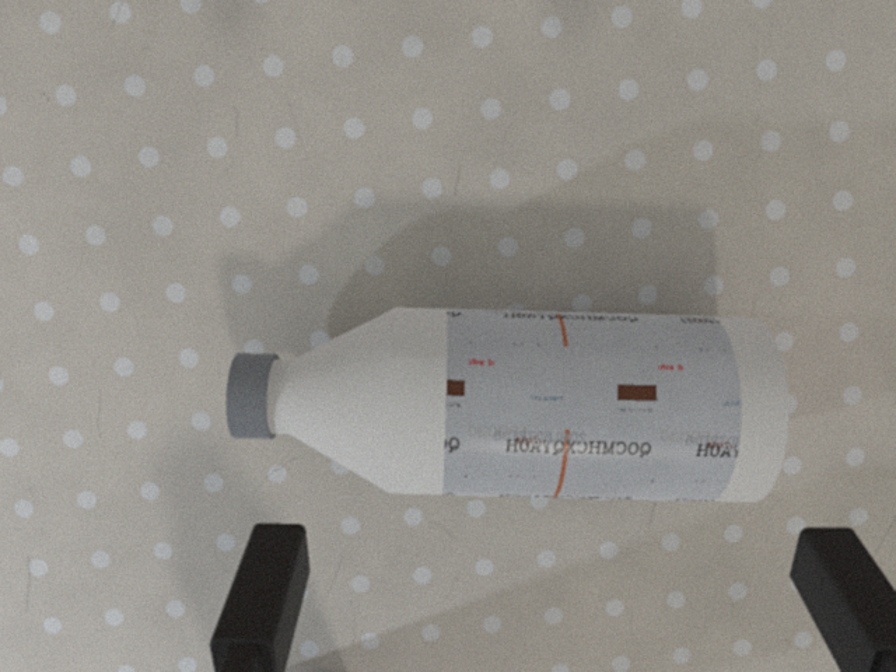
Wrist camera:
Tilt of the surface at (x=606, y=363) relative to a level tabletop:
39°
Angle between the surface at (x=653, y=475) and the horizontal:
29°
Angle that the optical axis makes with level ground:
80°
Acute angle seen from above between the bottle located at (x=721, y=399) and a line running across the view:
2°
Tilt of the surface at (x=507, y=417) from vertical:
85°
